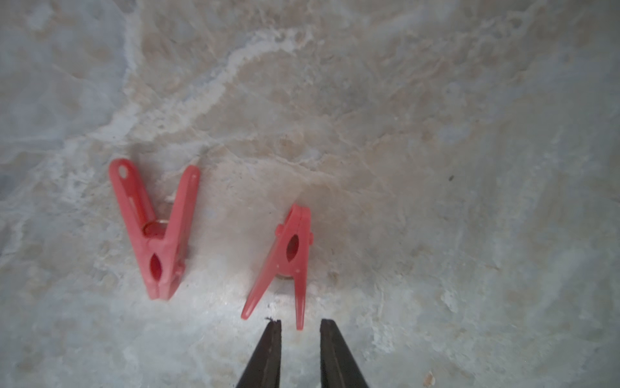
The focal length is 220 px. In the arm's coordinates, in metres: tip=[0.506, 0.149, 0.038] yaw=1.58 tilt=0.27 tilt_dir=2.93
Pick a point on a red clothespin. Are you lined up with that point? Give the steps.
Red clothespin: pixel (158, 240)
Going straight down, the gripper lands at: (301, 310)
Error right in the image ≈ -0.059 m
Error up in the image ≈ 0.037 m
Image right, in the arm's axes = (cos(yaw), sin(yaw)) = (cos(1.58), sin(1.58)) = (-0.009, 1.000)
Image up, in the arm's axes = (-sin(yaw), cos(yaw)) = (-1.000, -0.009)
Move = error right * image right + error up * image up = -0.059 * (-0.009, 1.000) + 0.037 * (-1.000, -0.009) = (-0.036, -0.059) m
Target = tip + move = (0.506, 0.149) + (-0.036, -0.059) = (0.470, 0.090) m
Distance to move = sqrt((-0.036)^2 + (-0.059)^2) = 0.069 m
Lined up (within 0.02 m)? 0.069 >= 0.02, so no
